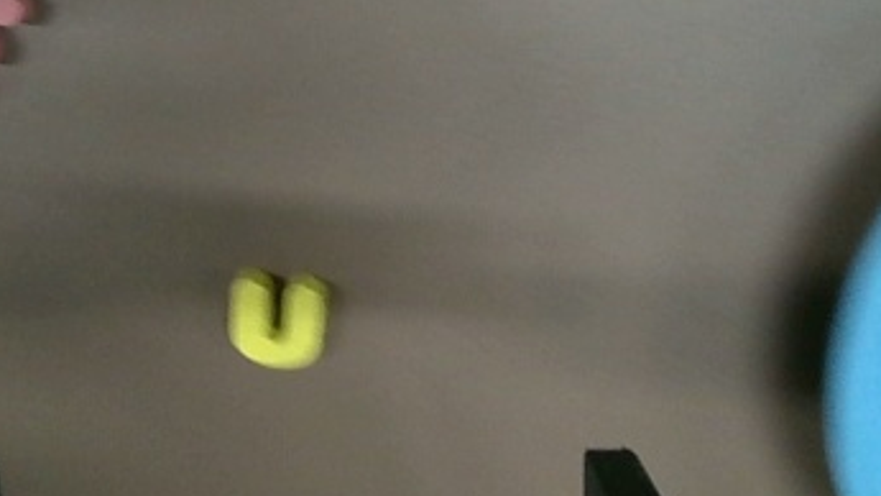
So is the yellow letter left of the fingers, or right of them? Left
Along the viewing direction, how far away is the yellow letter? About 26.7 cm
